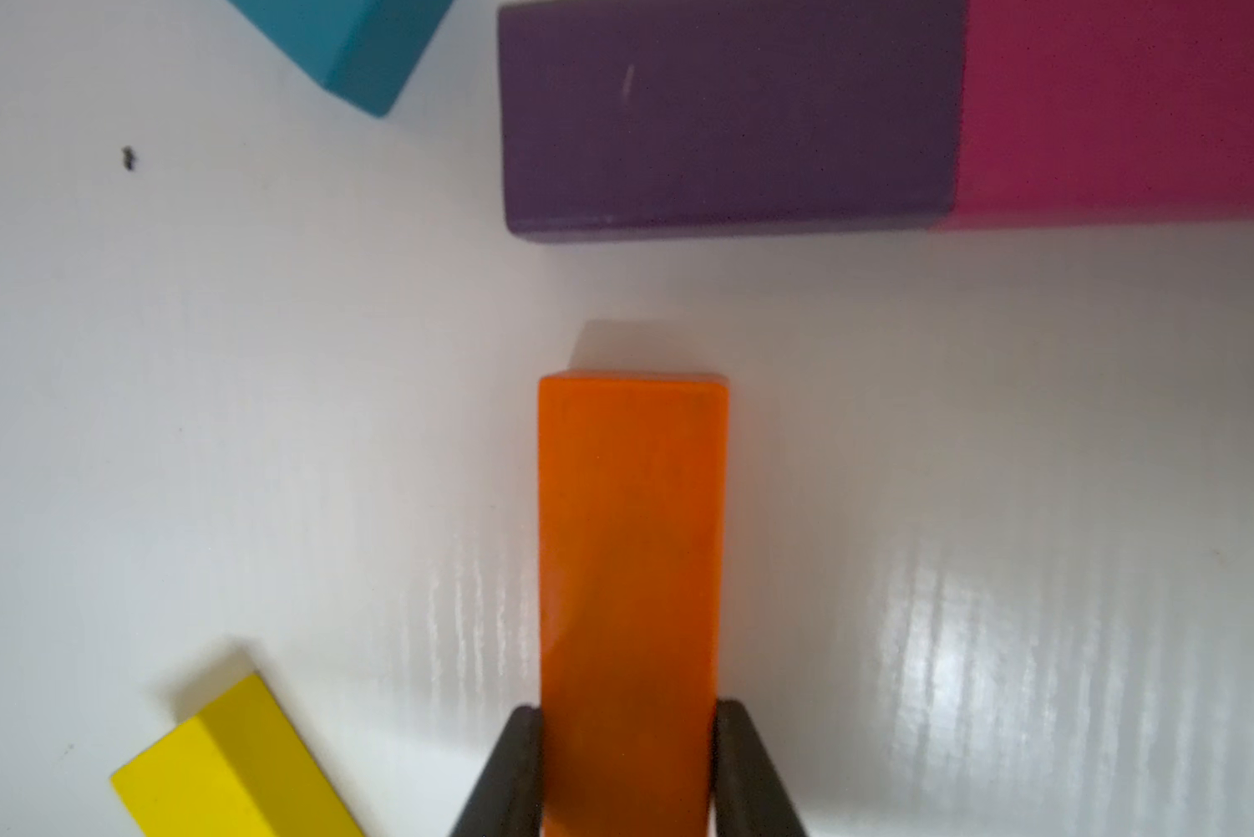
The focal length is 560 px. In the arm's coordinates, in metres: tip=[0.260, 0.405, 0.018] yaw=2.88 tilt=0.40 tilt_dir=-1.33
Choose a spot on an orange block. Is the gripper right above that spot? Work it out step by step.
Orange block: pixel (632, 625)
Going straight down, the gripper lands at: (616, 749)
Gap right in the picture ~ 0.004 m
Gap up in the picture ~ 0.025 m
Picture right, in the arm's axes = (cos(yaw), sin(yaw)) = (cos(2.88), sin(2.88)) = (-0.966, 0.259)
Picture up, in the arm's axes = (-sin(yaw), cos(yaw)) = (-0.259, -0.966)
Move = gap right * picture right + gap up * picture up = 0.004 * (-0.966, 0.259) + 0.025 * (-0.259, -0.966) = (-0.010, -0.023) m
Target = tip + move = (0.260, 0.405) + (-0.010, -0.023) = (0.250, 0.382) m
Distance to move = sqrt((-0.010)**2 + (-0.023)**2) = 0.025 m
Lined up (within 0.02 m)? 0.025 >= 0.02, so no
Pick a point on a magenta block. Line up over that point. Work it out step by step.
Magenta block: pixel (1190, 77)
Going straight down, the gripper lands at: (616, 749)
Gap right in the picture ~ 0.069 m
Gap up in the picture ~ 0.092 m
Picture right, in the arm's axes = (cos(yaw), sin(yaw)) = (cos(2.88), sin(2.88)) = (-0.966, 0.259)
Picture up, in the arm's axes = (-sin(yaw), cos(yaw)) = (-0.259, -0.966)
Move = gap right * picture right + gap up * picture up = 0.069 * (-0.966, 0.259) + 0.092 * (-0.259, -0.966) = (-0.090, -0.071) m
Target = tip + move = (0.260, 0.405) + (-0.090, -0.071) = (0.170, 0.334) m
Distance to move = sqrt((-0.090)**2 + (-0.071)**2) = 0.115 m
Lined up to begin with (within 0.02 m)? 0.115 >= 0.02, so no
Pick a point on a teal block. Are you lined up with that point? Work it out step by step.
Teal block: pixel (331, 0)
Going straight down, the gripper lands at: (616, 749)
Gap right in the picture ~ -0.044 m
Gap up in the picture ~ 0.111 m
Picture right, in the arm's axes = (cos(yaw), sin(yaw)) = (cos(2.88), sin(2.88)) = (-0.966, 0.259)
Picture up, in the arm's axes = (-sin(yaw), cos(yaw)) = (-0.259, -0.966)
Move = gap right * picture right + gap up * picture up = -0.044 * (-0.966, 0.259) + 0.111 * (-0.259, -0.966) = (0.014, -0.119) m
Target = tip + move = (0.260, 0.405) + (0.014, -0.119) = (0.274, 0.286) m
Distance to move = sqrt(0.014**2 + (-0.119)**2) = 0.120 m
Lined up (within 0.02 m)? 0.120 >= 0.02, so no
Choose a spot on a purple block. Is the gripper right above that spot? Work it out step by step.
Purple block: pixel (732, 95)
Going straight down, the gripper lands at: (616, 749)
Gap right in the picture ~ 0.016 m
Gap up in the picture ~ 0.094 m
Picture right, in the arm's axes = (cos(yaw), sin(yaw)) = (cos(2.88), sin(2.88)) = (-0.966, 0.259)
Picture up, in the arm's axes = (-sin(yaw), cos(yaw)) = (-0.259, -0.966)
Move = gap right * picture right + gap up * picture up = 0.016 * (-0.966, 0.259) + 0.094 * (-0.259, -0.966) = (-0.040, -0.087) m
Target = tip + move = (0.260, 0.405) + (-0.040, -0.087) = (0.220, 0.318) m
Distance to move = sqrt((-0.040)**2 + (-0.087)**2) = 0.096 m
Lined up (within 0.02 m)? 0.096 >= 0.02, so no
